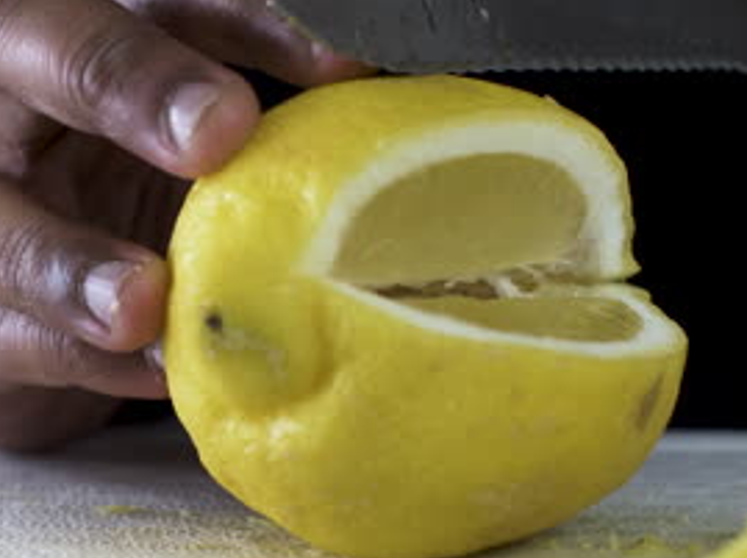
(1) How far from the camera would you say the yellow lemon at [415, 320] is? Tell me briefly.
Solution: About 30.1 cm from the camera.
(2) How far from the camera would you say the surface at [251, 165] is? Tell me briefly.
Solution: About 30.8 cm from the camera.
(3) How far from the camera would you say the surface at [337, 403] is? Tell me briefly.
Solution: About 29.9 cm from the camera.
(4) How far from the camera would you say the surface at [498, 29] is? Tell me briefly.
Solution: About 33.9 cm from the camera.
